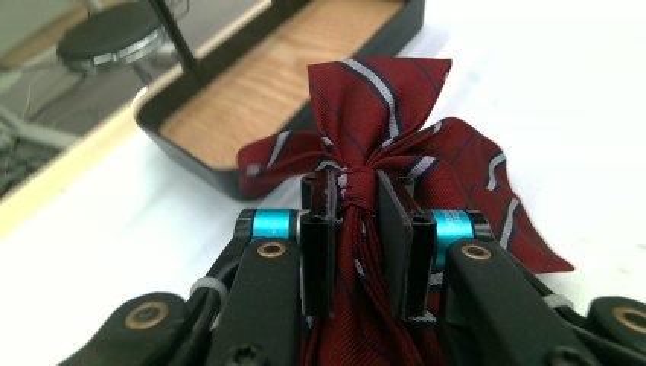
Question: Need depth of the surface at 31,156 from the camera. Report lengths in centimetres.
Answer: 128.4 cm

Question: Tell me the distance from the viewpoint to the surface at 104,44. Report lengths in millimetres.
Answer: 824 mm

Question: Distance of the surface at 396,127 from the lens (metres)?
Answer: 0.106 m

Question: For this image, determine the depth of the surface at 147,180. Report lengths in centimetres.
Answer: 20.5 cm

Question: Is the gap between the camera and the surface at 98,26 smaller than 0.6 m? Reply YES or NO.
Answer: NO

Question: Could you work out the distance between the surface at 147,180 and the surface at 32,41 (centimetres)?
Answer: 225.1 cm

